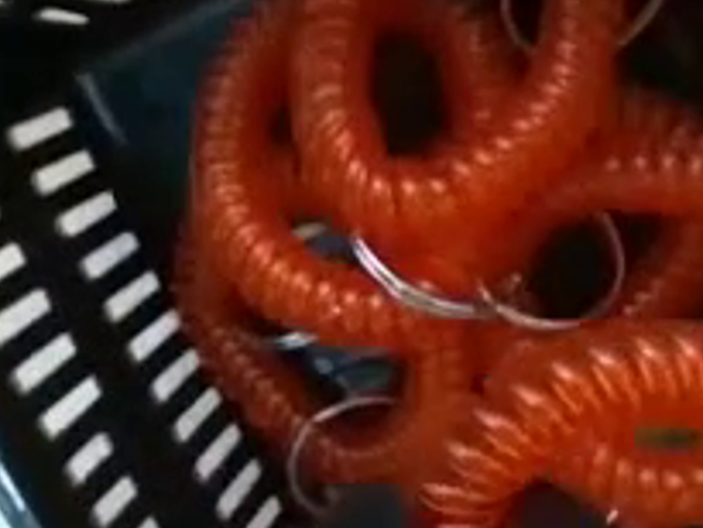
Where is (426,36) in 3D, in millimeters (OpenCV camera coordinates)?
(10, -30, 148)

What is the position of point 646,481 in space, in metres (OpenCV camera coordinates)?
(0.034, 0.025, 0.127)

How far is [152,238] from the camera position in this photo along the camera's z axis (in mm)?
176

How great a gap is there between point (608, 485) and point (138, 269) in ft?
0.263

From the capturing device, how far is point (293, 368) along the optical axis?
174mm

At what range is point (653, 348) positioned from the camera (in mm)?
113

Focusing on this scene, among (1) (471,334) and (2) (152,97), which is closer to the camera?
(1) (471,334)

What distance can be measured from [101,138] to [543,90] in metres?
0.072

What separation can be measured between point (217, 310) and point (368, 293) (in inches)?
1.44

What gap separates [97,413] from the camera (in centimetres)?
15.1

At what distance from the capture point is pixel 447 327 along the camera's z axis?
143mm

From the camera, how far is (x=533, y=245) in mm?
145

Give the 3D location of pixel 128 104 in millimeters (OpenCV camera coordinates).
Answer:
(-34, -24, 174)

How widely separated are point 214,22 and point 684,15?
0.068 m

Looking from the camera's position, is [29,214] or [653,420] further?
[29,214]

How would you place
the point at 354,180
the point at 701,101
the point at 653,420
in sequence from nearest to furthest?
1. the point at 653,420
2. the point at 354,180
3. the point at 701,101

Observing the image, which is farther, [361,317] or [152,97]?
[152,97]

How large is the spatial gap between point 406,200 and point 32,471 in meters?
0.057

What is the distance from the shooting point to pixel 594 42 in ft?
0.452

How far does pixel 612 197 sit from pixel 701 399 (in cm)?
3.7

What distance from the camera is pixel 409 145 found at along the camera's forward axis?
0.157 metres

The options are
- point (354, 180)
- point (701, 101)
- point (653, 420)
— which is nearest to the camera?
point (653, 420)

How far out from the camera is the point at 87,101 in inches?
6.78
